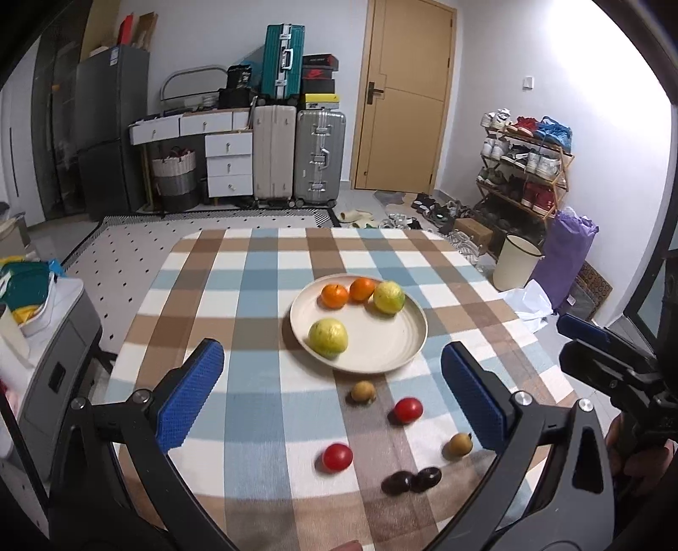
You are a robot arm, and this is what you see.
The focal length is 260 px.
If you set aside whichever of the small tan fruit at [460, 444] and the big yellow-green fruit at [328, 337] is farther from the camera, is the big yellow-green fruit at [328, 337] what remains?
no
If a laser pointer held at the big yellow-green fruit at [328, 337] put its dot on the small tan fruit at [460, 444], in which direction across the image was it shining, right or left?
right
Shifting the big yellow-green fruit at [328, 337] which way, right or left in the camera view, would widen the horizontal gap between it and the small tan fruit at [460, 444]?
left
